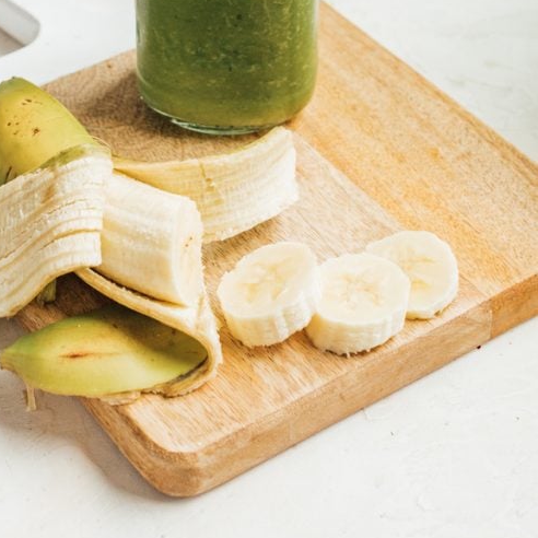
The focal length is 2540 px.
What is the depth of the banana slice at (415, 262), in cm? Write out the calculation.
Edge pixels: (395, 233), (443, 312)
Actual size ≈ 3.9 cm
Apparent size = √((443 − 395)² + (312 − 233)²) = 92 px
Distance = focal length × actual size / apparent size = 2540 × 3.9 / 92 = 107.7 cm
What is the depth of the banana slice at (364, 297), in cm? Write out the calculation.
Edge pixels: (353, 253), (353, 355)
Actual size ≈ 4.3 cm
Apparent size = 355 − 253 = 102 px
Distance = focal length × actual size / apparent size = 2540 × 4.3 / 102 = 107.1 cm
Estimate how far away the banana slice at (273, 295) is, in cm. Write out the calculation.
Edge pixels: (268, 245), (268, 347)
Actual size ≈ 4.3 cm
Apparent size = 347 − 245 = 102 px
Distance = focal length × actual size / apparent size = 2540 × 4.3 / 102 = 107.1 cm
